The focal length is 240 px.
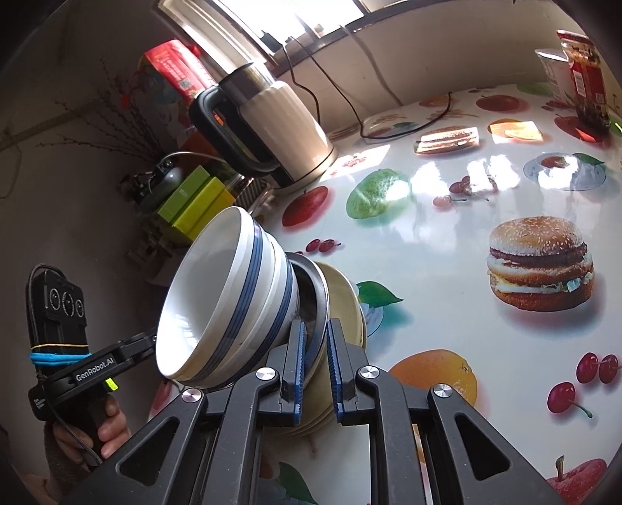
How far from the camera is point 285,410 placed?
0.215 ft

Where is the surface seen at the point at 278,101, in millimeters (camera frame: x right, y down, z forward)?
(-50, -254, 307)

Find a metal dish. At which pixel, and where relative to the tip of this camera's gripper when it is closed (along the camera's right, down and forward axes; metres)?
(315, 288), offset (0.002, -0.023, 0.009)

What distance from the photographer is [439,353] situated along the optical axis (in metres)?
0.128

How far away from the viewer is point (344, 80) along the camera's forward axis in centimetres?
43.5

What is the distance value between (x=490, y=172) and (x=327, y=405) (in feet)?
0.825

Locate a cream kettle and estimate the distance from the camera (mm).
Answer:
[272, 128], 326 mm

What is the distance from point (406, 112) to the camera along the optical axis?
0.370m

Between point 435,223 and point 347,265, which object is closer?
point 435,223

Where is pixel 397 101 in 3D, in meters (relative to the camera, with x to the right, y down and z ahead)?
(0.199, -0.372, 0.429)

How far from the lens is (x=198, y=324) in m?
0.163

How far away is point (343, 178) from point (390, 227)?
14.6 cm

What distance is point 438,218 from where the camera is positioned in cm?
19.1

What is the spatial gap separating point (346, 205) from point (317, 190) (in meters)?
0.089

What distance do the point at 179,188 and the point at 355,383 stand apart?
0.533 meters

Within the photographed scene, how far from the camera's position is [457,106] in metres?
0.286

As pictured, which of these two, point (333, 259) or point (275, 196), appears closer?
point (333, 259)

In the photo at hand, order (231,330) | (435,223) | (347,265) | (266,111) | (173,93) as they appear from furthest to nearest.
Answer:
1. (173,93)
2. (266,111)
3. (347,265)
4. (435,223)
5. (231,330)

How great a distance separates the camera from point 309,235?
29.2cm
